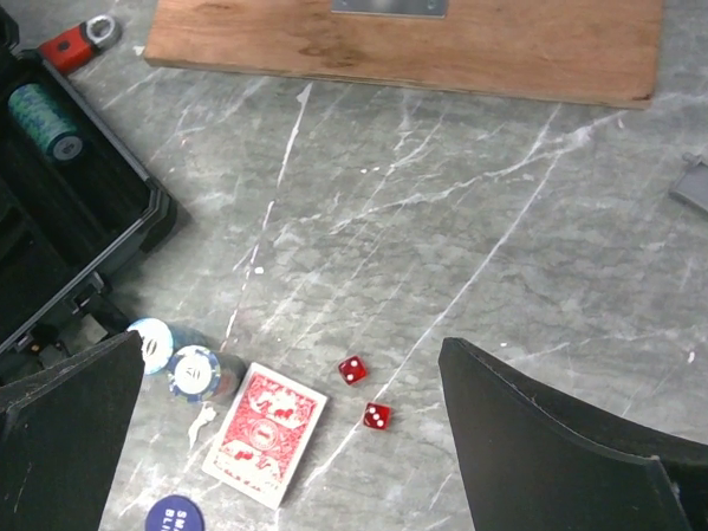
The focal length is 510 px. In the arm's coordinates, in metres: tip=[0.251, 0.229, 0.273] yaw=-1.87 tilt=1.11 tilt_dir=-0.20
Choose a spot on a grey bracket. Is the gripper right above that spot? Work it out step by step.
Grey bracket: pixel (694, 189)
Going straight down, the gripper lands at: (368, 380)
Gap right in the image: about 0.250 m
Gap up in the image: about 0.138 m
Image right, in the arm's axes = (cos(yaw), sin(yaw)) = (cos(-1.87), sin(-1.87)) = (-0.295, -0.956)
Image up, in the arm's axes = (-sin(yaw), cos(yaw)) = (0.956, -0.295)
Move = gap right * image right + gap up * image up = 0.250 * (-0.295, -0.956) + 0.138 * (0.956, -0.295) = (0.058, -0.280) m
New position = tip + move = (0.251, 0.229) + (0.058, -0.280) = (0.309, -0.051) m
Length of the move = sqrt(0.058^2 + (-0.280)^2) = 0.286 m
Lined up (within 0.02 m)? 0.286 >= 0.02, so no
